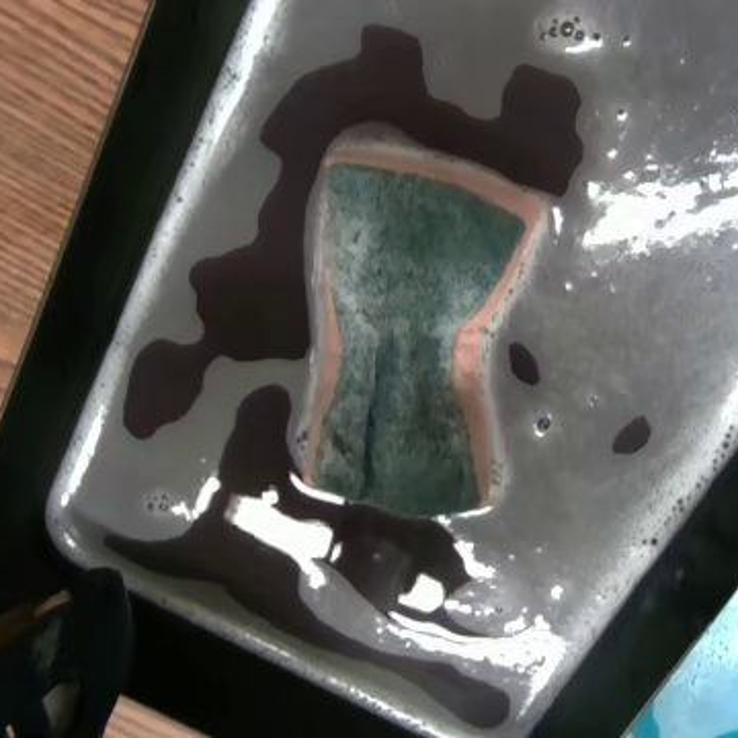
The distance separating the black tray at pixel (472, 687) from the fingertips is 14.3 cm.
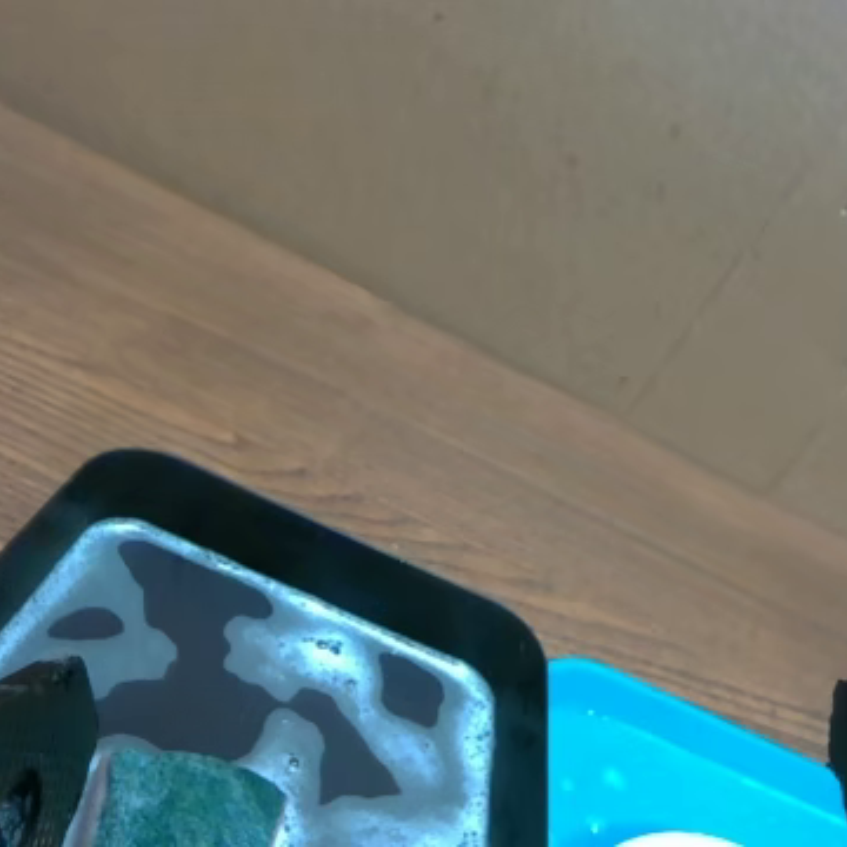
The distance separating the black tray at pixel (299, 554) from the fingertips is 21.7 cm.
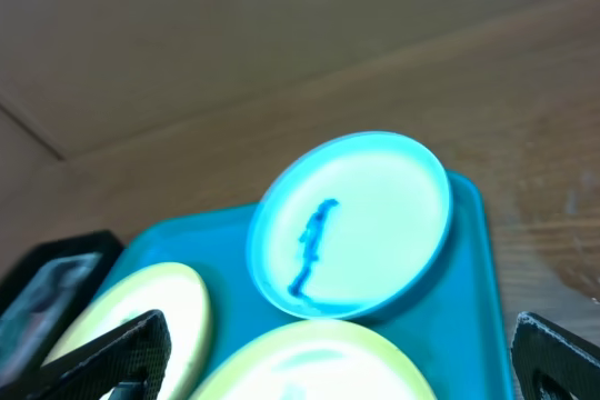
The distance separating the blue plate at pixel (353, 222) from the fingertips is 23.4 cm.
